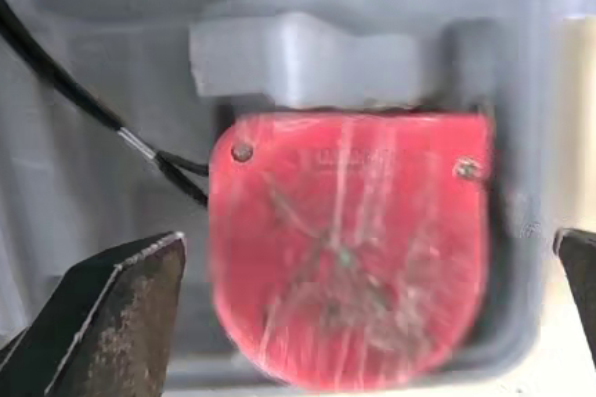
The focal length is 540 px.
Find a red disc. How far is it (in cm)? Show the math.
Position in the image: (349, 226)
Endpoints: (210, 250), (487, 253)
Apparent size = √((487 − 210)² + (253 − 250)²) = 277 px
Physical size ≈ 5.4 cm
Distance from the camera = focal length × physical size / apparent size = 540 × 5.4 / 277 = 10.5 cm
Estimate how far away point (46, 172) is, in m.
0.111
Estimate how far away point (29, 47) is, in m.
0.106
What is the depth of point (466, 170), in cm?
10.4
